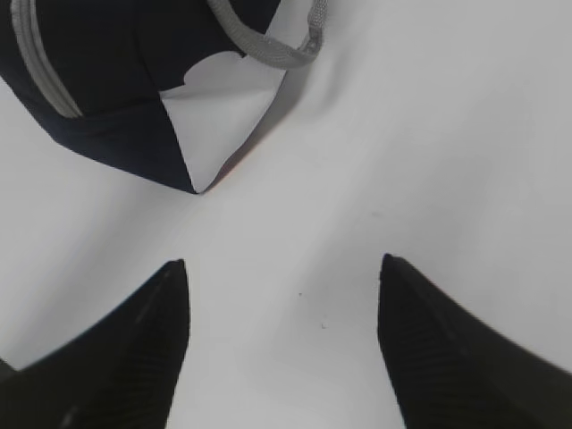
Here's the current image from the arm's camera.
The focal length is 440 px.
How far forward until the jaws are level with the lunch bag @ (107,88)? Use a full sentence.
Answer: Projected onto the approach axis, the distance from the fingertips to the lunch bag @ (107,88) comes to 0.162 m.
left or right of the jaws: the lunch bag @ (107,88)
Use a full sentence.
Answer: To bring the tool in line with the lunch bag @ (107,88), nudge it left.
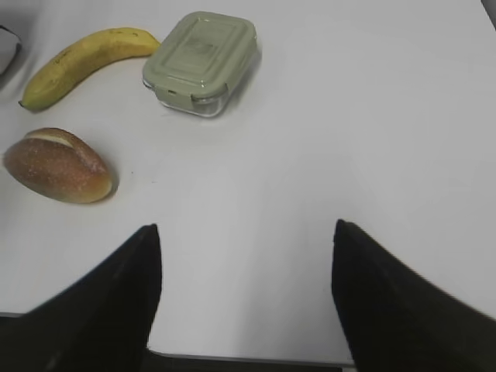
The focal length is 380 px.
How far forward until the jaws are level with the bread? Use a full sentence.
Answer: Projected onto the approach axis, the distance from the fingertips to the bread comes to 0.240 m.
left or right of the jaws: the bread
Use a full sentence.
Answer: To bring the tool in line with the bread, nudge it left.
